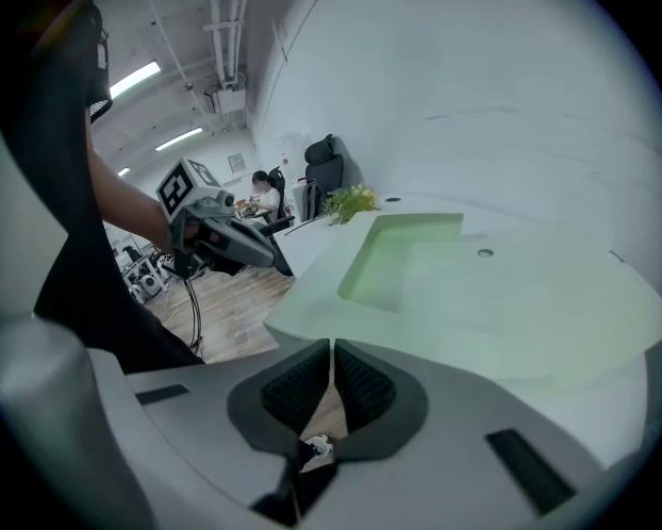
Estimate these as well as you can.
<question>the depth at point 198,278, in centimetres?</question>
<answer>226.9 cm.</answer>
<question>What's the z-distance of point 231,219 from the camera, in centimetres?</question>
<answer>22.1 cm.</answer>
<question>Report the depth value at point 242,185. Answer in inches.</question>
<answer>175.4 in.</answer>
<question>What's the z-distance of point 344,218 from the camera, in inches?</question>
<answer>19.5 in.</answer>
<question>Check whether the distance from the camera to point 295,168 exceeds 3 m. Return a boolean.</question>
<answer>False</answer>
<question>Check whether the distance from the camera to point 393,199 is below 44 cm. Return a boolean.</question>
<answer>False</answer>
